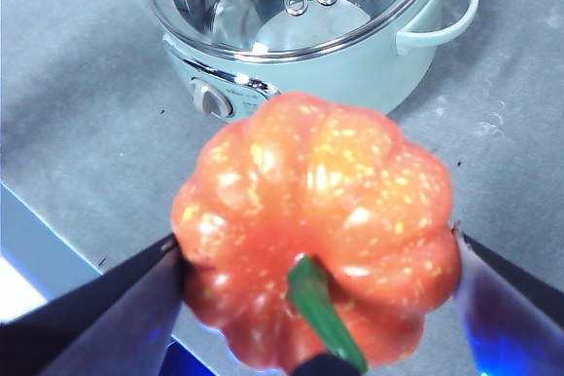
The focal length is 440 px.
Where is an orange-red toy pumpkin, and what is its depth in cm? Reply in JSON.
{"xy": [316, 250], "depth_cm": 10.1}
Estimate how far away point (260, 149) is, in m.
0.099
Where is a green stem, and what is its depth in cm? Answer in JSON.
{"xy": [320, 313], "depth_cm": 8.6}
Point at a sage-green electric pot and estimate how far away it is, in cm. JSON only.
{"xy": [320, 70], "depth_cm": 30.7}
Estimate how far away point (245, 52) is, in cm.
30.2
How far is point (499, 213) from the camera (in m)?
0.365
